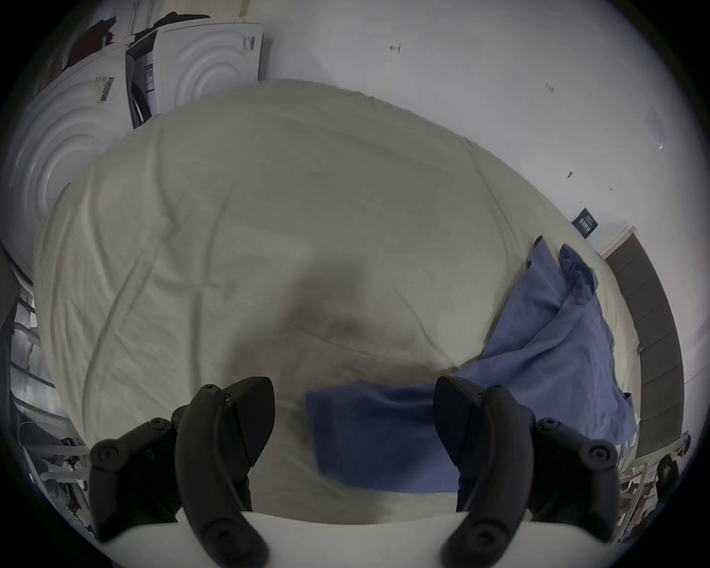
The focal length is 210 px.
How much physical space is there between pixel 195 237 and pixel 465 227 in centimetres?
28.1

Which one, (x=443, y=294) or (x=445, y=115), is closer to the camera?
(x=443, y=294)

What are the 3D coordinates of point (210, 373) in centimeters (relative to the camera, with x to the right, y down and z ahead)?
(-8.7, 5.3, 10.0)

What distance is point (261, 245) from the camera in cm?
14.9

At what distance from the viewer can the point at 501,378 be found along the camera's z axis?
13.9 centimetres

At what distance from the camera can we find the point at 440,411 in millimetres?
88

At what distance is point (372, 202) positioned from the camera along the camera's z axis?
20.3 cm

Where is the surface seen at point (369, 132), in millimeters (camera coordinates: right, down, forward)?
(27, -279, 319)

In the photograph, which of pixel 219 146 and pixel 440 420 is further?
pixel 219 146

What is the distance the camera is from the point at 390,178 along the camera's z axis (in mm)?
239

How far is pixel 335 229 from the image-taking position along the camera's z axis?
0.173m

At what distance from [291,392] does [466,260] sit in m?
0.196

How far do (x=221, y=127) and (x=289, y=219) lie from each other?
0.275 metres

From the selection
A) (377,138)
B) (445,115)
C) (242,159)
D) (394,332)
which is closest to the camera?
(394,332)

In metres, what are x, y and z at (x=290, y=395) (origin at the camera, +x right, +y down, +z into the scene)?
(-0.037, 0.064, 0.108)

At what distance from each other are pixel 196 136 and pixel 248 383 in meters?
0.375

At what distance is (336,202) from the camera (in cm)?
19.1

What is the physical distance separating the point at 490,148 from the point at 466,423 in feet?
3.508

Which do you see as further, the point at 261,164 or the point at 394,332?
the point at 261,164

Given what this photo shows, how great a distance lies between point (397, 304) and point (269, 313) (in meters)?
0.089

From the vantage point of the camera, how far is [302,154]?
0.225 metres

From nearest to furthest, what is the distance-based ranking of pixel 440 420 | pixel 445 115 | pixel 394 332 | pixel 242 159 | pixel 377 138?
pixel 440 420 → pixel 394 332 → pixel 242 159 → pixel 377 138 → pixel 445 115

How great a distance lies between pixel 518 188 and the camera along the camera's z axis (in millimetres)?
451
